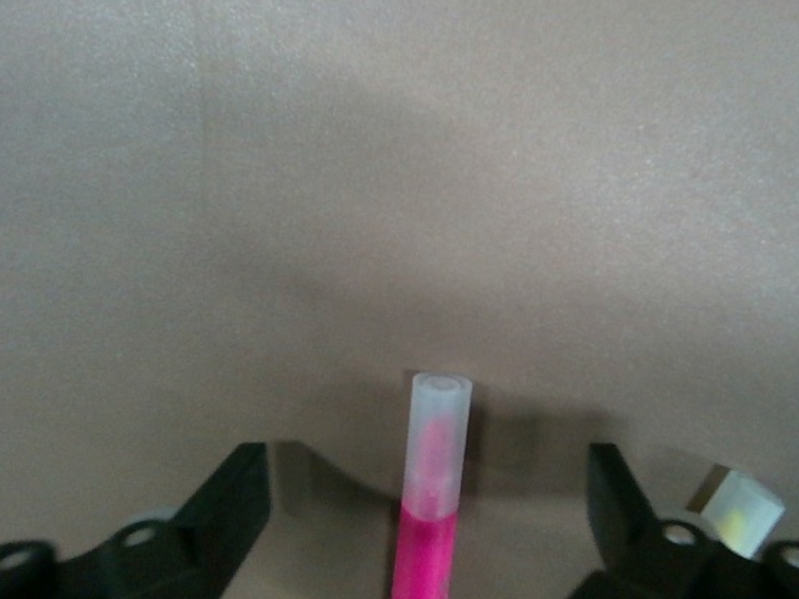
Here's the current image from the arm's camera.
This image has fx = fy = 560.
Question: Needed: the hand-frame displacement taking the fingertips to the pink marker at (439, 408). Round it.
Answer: Right by 0.00 m, up by 0.03 m, back by 0.02 m.

